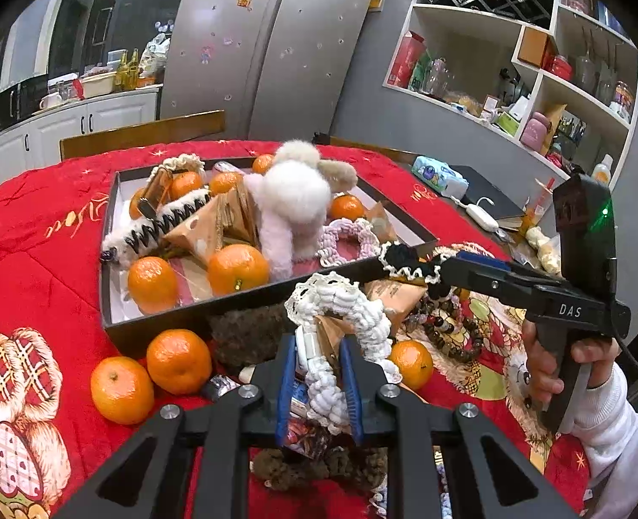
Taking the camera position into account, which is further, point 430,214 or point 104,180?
point 430,214

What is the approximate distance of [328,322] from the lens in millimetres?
127

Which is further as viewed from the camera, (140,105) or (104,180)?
(140,105)

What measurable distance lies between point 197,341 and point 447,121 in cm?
108.0

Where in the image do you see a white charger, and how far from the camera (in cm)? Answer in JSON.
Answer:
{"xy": [480, 217], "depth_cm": 51.9}

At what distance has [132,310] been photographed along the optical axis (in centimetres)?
15.2

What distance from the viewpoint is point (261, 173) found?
296 millimetres

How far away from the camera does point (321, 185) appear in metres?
0.20

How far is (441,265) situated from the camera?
0.535 feet

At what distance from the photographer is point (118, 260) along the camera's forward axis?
139 mm

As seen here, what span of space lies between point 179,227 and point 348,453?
0.19 metres

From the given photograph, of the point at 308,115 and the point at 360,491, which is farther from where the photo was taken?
the point at 308,115

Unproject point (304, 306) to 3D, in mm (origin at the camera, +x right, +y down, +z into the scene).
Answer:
(-7, 23, 129)

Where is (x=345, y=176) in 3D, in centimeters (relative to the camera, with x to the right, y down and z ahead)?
(2.9, -9.1, 27.6)

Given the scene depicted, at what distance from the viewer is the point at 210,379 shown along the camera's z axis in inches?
5.18

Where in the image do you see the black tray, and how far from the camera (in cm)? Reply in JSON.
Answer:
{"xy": [247, 298], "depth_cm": 14.9}

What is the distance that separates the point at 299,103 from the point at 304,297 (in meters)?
1.30

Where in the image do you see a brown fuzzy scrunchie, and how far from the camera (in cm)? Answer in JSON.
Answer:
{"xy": [247, 336], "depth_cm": 13.5}

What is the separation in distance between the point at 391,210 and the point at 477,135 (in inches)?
29.36

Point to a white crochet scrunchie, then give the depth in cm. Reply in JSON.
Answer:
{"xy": [341, 317], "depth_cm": 13.5}

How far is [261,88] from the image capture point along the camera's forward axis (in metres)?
1.01
